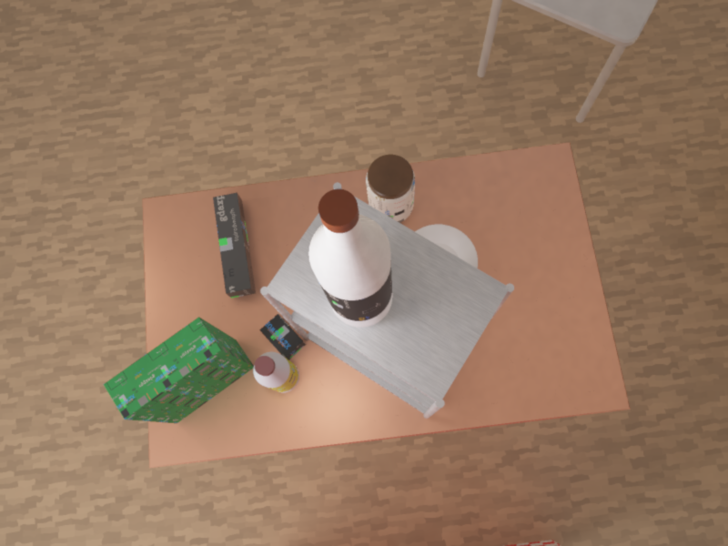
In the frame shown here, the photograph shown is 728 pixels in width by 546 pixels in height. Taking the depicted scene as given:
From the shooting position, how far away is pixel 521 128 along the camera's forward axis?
216.7cm

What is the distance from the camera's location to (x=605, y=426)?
1.898m

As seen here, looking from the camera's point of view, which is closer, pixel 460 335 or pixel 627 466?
pixel 460 335

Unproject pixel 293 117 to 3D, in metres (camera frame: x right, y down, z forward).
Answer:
(-0.251, -0.553, 2.226)

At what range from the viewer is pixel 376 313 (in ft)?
2.286

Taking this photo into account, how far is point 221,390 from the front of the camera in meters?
1.104

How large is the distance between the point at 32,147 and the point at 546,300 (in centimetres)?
196.3

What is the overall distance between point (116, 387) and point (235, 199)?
41.4 centimetres

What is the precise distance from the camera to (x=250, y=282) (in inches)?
44.07

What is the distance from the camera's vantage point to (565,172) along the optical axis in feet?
3.869

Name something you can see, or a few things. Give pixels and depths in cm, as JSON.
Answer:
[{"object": "bottle", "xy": [351, 261], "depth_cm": 53.7}, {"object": "box", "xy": [282, 337], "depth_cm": 108.9}]

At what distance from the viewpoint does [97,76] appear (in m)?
2.314

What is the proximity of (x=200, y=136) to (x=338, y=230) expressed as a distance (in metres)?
1.894

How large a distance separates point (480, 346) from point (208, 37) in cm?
177.1

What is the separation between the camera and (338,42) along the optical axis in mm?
2296

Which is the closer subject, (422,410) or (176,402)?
(176,402)

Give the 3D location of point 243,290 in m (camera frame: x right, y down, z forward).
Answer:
(-0.216, 0.032, 1.117)

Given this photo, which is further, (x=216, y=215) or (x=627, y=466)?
(x=627, y=466)
